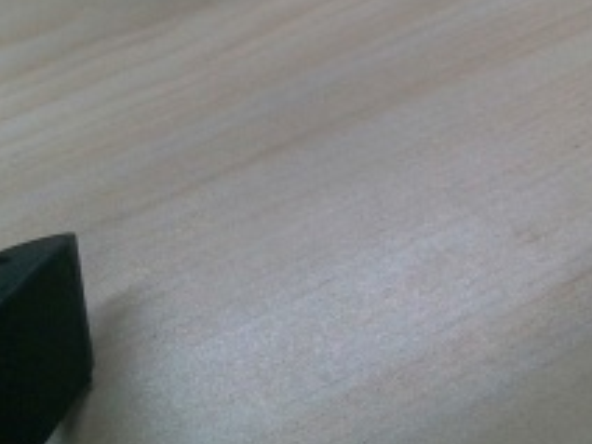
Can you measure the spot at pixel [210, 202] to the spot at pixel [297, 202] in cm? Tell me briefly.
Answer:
Approximately 1.6 cm.
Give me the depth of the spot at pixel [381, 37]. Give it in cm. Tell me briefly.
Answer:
The camera is 12.8 cm from the spot at pixel [381, 37].
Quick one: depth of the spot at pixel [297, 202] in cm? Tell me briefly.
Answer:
The depth is 11.1 cm.
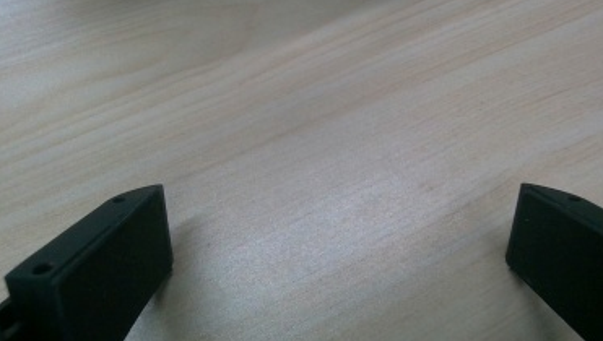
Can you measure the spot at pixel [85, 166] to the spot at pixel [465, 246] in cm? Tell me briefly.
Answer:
Approximately 11.6 cm.
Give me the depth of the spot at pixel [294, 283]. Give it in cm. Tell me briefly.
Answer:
The camera is 9.5 cm from the spot at pixel [294, 283].
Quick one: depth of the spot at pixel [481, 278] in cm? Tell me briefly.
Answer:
The depth is 9.6 cm.
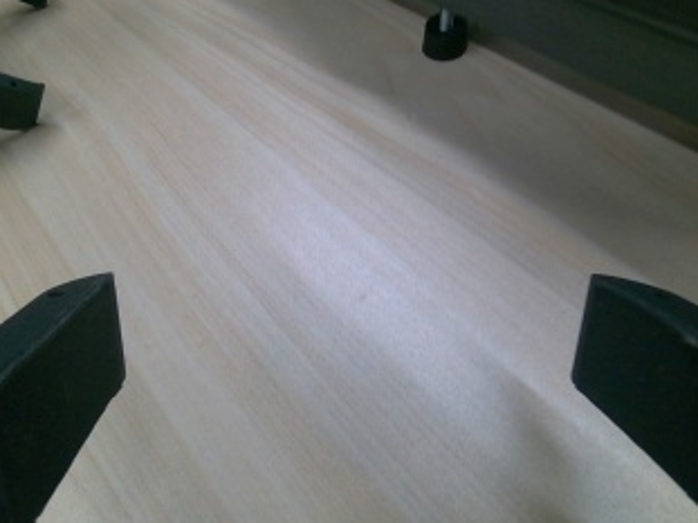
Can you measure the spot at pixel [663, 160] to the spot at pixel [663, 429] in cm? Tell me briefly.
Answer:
Approximately 10.7 cm.
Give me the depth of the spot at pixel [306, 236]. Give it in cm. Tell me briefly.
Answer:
The camera is 15.4 cm from the spot at pixel [306, 236].
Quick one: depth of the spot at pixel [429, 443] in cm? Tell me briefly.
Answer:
The depth is 12.2 cm.
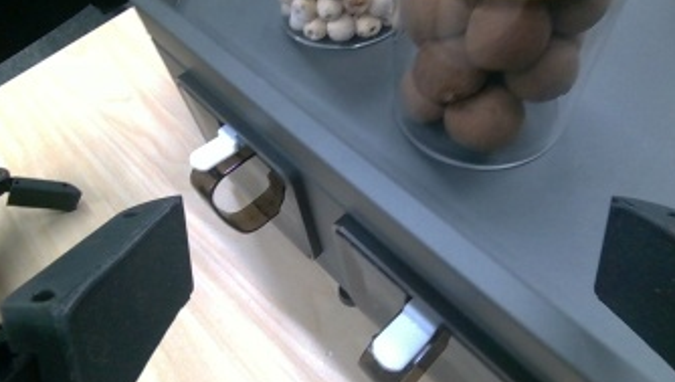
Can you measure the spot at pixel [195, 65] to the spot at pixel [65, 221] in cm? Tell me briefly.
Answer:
Approximately 20.2 cm.
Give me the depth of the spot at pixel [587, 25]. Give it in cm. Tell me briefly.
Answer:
The camera is 11.2 cm from the spot at pixel [587, 25].
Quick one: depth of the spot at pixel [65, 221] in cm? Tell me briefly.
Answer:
The depth is 31.3 cm.
